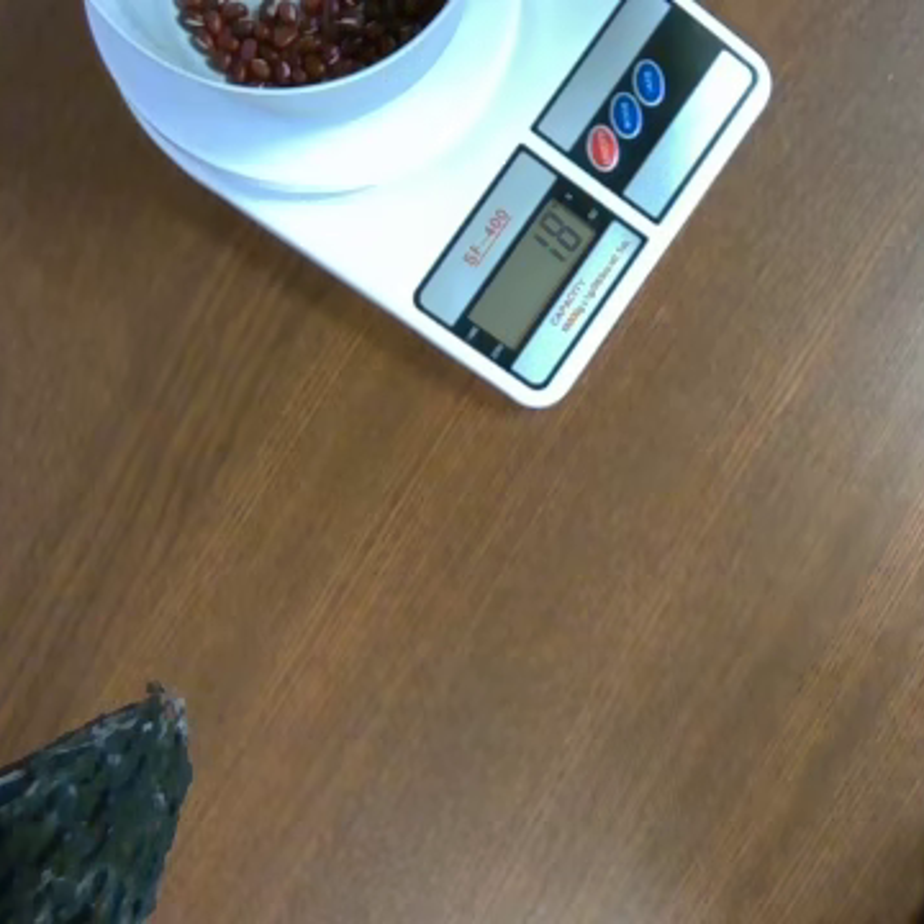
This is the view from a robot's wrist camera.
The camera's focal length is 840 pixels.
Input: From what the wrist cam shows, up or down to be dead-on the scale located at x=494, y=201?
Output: up
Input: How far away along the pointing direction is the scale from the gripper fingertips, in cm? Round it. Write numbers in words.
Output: twenty-three centimetres
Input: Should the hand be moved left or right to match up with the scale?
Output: left
